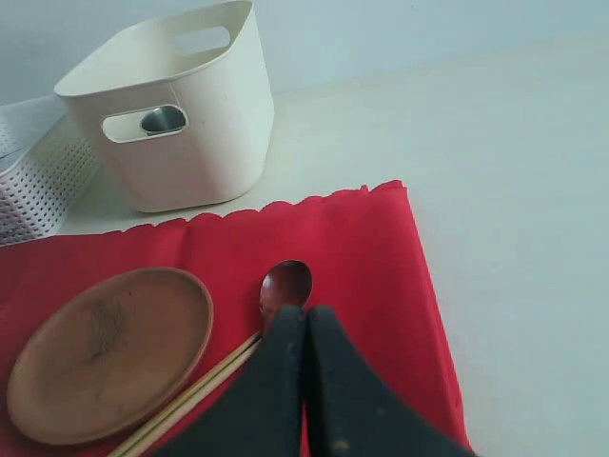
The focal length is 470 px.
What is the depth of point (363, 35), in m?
0.640
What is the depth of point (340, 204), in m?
0.430
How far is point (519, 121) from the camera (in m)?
0.490
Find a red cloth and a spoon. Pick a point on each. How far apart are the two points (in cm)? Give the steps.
Red cloth: pixel (356, 237), depth ≈ 38.9 cm
Spoon: pixel (288, 281), depth ≈ 35.9 cm
Difference in the image plane ≈ 6.4 cm
Depth difference = 38.9 - 35.9 = 3.0 cm
Total distance = sqrt(difference in the image plane^2 + depth difference^2) = sqrt(6.4^2 + 3.0^2) = 7.1 cm
